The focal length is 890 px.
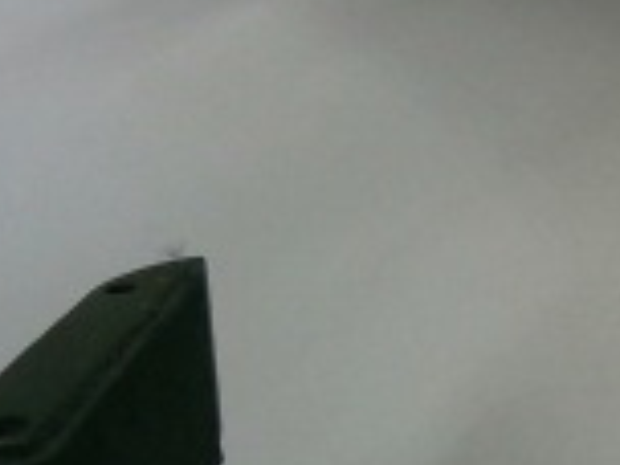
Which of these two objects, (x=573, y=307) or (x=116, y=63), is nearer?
(x=573, y=307)

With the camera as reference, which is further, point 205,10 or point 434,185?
point 205,10

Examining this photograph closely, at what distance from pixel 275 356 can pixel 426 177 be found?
2.23 inches

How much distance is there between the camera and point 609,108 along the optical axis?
21.7 cm

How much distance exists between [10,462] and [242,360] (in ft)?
0.338

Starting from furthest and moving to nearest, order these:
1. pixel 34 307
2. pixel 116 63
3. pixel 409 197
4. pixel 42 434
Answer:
pixel 116 63, pixel 409 197, pixel 34 307, pixel 42 434

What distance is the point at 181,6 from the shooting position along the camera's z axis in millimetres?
234

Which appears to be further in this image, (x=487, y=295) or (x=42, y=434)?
(x=487, y=295)

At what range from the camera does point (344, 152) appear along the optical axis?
20.4cm

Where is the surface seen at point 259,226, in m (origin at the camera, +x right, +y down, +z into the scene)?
(-0.010, -0.001, 0.190)

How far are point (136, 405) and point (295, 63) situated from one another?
15.2 cm

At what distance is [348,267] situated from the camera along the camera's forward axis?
18.4 centimetres

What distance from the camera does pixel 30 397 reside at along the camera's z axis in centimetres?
7.4

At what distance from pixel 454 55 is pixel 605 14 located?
5.0 cm

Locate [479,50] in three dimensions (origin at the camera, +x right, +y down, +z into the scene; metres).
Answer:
(0.045, -0.048, 0.228)

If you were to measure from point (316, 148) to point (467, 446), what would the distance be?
0.079 metres

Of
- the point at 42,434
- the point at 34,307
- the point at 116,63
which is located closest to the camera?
the point at 42,434

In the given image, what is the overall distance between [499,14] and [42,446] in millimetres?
199

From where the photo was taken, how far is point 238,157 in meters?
0.202

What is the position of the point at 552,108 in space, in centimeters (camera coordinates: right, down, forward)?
(6.1, -3.1, 21.6)

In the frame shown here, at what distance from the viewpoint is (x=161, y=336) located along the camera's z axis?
0.286 feet

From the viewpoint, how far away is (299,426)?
0.161 m

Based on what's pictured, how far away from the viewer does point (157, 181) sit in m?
0.197
